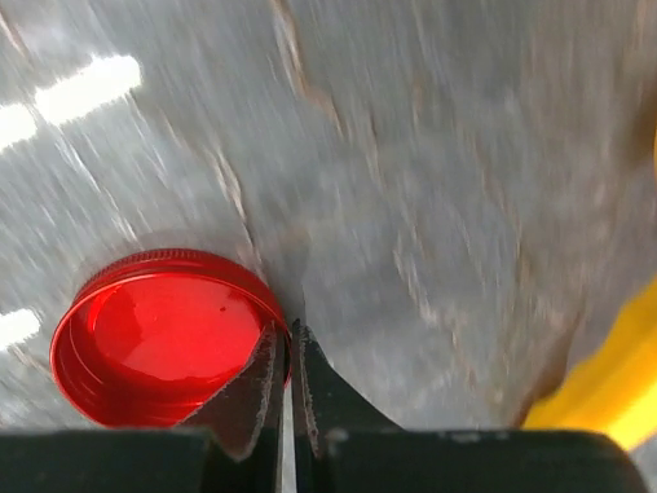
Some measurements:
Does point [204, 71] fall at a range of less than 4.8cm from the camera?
no
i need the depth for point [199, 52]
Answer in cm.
about 10.4cm
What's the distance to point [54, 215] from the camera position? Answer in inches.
about 4.6in
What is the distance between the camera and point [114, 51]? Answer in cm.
about 10.0cm
